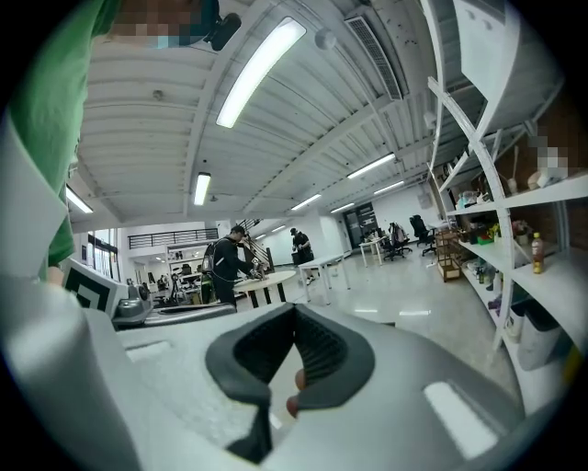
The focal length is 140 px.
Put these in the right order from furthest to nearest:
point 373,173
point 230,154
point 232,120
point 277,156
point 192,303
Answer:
1. point 373,173
2. point 192,303
3. point 277,156
4. point 230,154
5. point 232,120

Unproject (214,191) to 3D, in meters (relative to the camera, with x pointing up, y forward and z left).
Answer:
(1.099, 3.059, 1.988)

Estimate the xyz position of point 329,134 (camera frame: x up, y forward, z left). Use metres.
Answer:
(1.745, 2.036, -0.590)

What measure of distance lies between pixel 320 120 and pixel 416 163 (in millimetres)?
4228

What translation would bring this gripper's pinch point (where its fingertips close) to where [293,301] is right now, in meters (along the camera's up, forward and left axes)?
(-1.360, 2.743, 0.025)

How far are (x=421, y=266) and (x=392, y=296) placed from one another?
1.579 m

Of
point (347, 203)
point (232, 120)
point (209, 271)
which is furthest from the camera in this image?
point (347, 203)

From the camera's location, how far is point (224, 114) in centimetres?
103.1

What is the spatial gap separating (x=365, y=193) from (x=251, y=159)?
4364mm

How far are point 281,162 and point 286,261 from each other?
3666mm

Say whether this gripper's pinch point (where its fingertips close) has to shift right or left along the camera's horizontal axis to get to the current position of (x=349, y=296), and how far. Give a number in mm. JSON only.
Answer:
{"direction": "right", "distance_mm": 1024}

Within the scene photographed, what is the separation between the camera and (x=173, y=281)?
2.398 meters

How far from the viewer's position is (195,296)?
2.927 meters

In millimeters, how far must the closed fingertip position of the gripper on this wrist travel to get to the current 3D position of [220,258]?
1772

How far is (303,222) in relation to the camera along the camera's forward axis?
16.825ft

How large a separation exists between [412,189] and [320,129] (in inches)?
178.91

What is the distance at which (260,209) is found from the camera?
4.656 metres

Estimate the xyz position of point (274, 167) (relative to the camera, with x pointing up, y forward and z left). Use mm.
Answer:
(1496, 2833, 454)

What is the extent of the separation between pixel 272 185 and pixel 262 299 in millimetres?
2938

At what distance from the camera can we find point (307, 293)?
8.701 ft

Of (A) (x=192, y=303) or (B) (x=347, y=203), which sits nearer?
(A) (x=192, y=303)

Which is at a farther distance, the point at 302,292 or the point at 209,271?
the point at 302,292

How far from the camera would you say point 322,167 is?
325.4cm

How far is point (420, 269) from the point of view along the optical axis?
7.712 feet

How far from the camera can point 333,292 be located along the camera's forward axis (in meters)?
2.840

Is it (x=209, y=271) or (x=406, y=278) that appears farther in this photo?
(x=406, y=278)

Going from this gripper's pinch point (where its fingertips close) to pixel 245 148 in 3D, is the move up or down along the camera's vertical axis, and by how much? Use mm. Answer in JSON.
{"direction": "up", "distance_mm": 1547}
